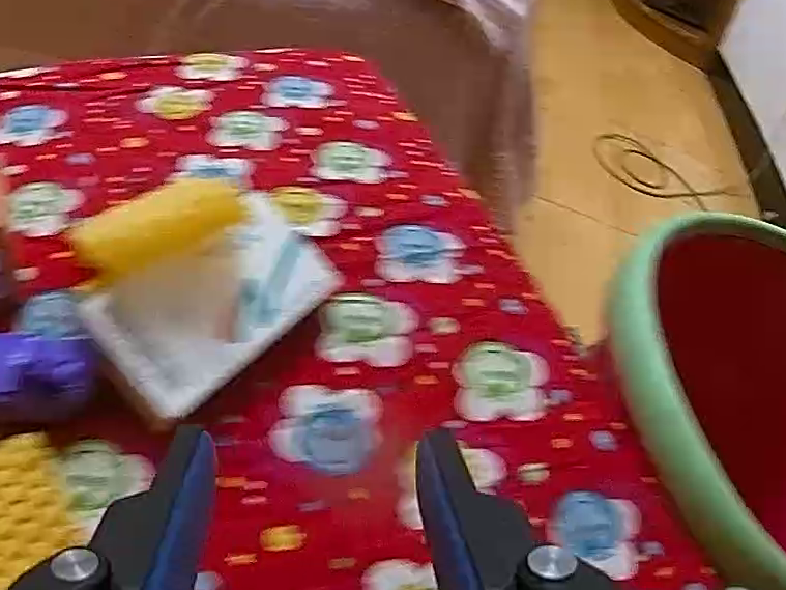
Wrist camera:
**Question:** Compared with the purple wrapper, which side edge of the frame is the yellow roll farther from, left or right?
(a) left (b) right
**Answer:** a

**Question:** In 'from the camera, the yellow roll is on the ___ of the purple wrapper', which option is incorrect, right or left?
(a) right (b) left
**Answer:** b

